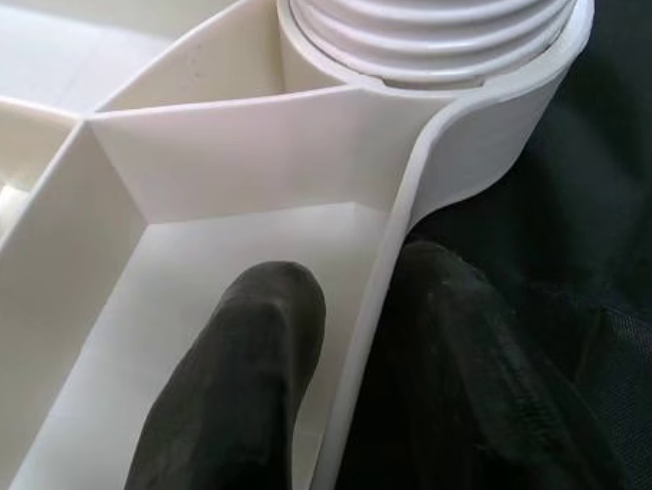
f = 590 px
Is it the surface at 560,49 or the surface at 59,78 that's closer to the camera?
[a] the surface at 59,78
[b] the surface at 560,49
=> b
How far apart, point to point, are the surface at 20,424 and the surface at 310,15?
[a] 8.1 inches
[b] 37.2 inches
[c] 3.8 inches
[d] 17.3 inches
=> c
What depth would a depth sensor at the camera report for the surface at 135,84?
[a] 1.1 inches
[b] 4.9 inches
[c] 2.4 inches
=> b
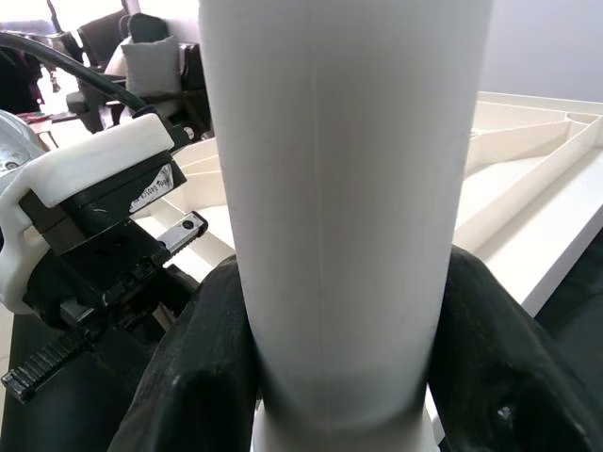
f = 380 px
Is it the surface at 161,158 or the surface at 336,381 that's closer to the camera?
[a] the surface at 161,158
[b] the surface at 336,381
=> b
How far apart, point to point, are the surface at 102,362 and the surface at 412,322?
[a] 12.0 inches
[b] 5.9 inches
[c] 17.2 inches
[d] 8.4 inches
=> b
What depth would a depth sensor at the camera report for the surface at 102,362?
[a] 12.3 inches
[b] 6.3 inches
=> b
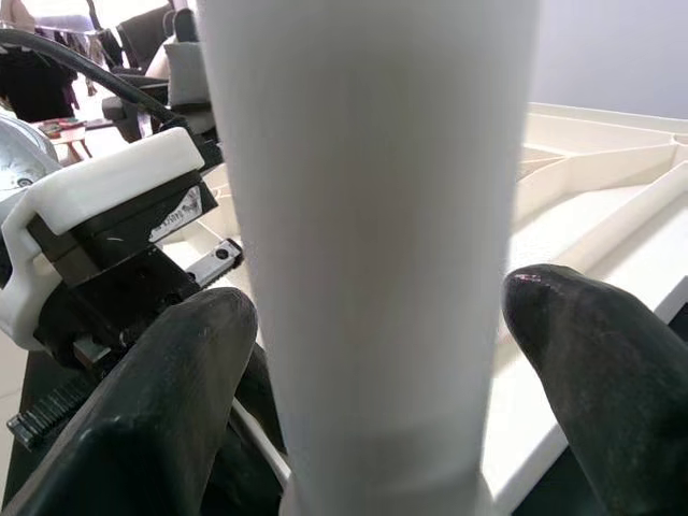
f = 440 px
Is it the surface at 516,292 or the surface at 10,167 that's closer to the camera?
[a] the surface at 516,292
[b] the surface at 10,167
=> a
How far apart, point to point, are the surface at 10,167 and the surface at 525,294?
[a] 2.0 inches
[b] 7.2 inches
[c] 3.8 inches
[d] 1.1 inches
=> b
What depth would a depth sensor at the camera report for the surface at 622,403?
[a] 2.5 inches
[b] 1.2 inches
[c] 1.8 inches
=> a
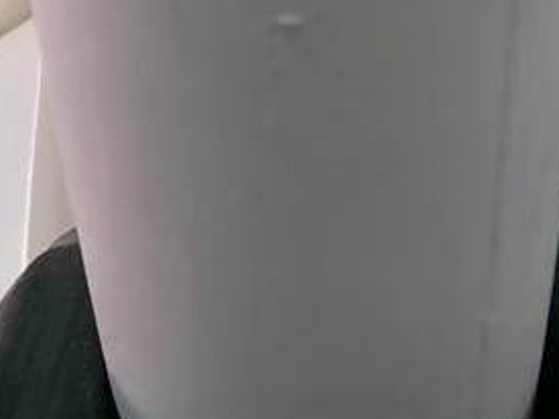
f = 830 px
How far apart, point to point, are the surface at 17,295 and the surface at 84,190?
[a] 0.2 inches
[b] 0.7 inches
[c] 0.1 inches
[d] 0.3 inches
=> b
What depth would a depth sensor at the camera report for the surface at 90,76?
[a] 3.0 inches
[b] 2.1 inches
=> b
